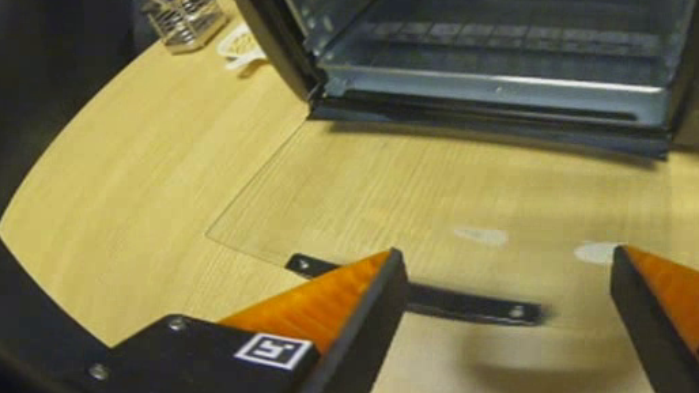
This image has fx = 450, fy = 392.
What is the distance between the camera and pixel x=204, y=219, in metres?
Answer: 0.397 m
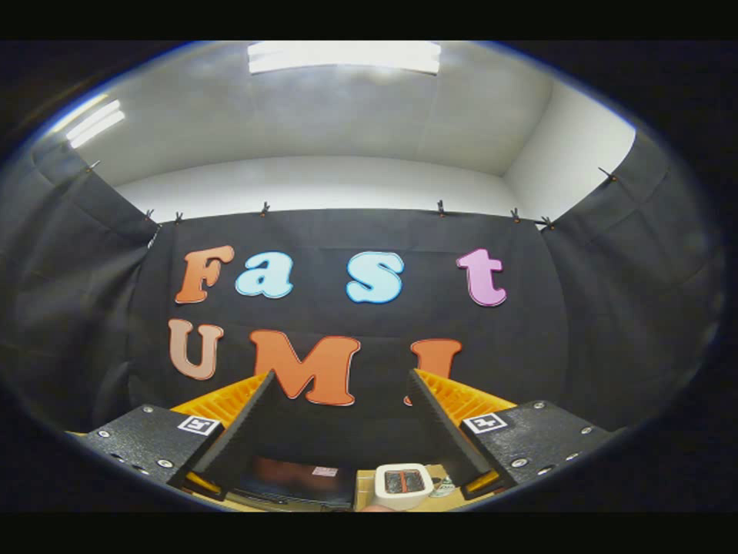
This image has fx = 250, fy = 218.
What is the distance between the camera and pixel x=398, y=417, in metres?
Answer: 0.730 m
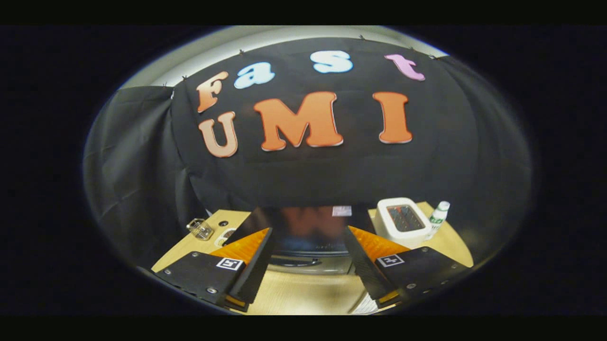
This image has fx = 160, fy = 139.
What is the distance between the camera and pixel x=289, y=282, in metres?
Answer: 0.347 m
